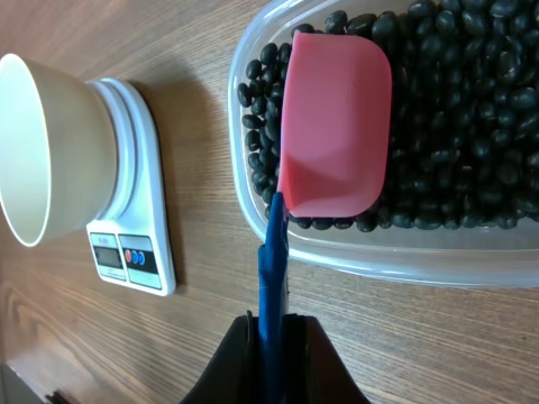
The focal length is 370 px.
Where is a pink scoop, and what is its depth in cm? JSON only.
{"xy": [339, 83], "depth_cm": 12.8}
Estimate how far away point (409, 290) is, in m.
0.206
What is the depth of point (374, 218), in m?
0.166
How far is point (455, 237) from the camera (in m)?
0.153
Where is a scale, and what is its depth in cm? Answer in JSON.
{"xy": [127, 230], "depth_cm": 36.7}
